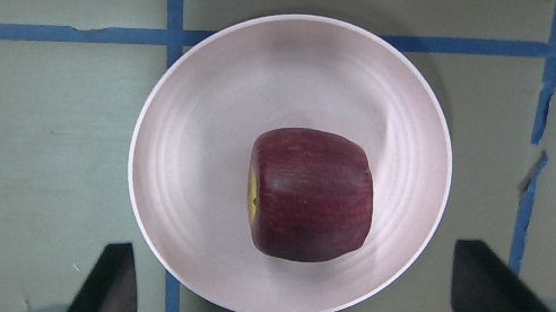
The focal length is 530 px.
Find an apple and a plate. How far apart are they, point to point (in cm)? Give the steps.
Apple: pixel (309, 180), depth: about 27.2 cm
Plate: pixel (316, 72), depth: about 33.0 cm
Offset in the image plane: about 6.2 cm
Depth offset = 33.0 - 27.2 = 5.8 cm
Straight-line distance = sqrt(offset in the image plane^2 + depth offset^2) = sqrt(6.2^2 + 5.8^2) = 8.5 cm
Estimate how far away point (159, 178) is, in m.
0.341
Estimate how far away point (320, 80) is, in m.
0.332
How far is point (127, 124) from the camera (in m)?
0.342
